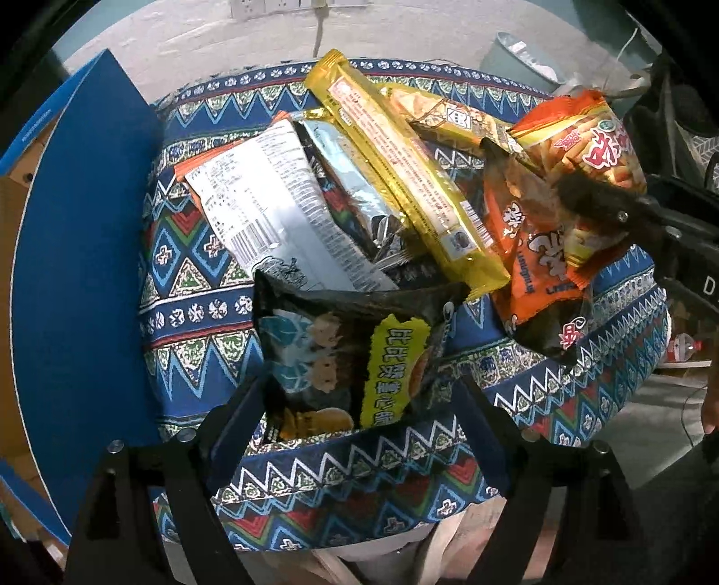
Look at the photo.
the cloth seen at (198, 288) z distance from camera:
0.150 metres
direct distance the long gold packet seen at (405, 167)–the cloth seen at (198, 288):
0.148 metres
the silver packet seen at (270, 203) depth:
0.131 metres
depth at pixel (271, 193):
0.131 metres
nearer to lens (the long gold packet seen at (405, 167) / the black snack bag seen at (346, 356)):
the black snack bag
depth reading for pixel (228, 521):
0.123 metres
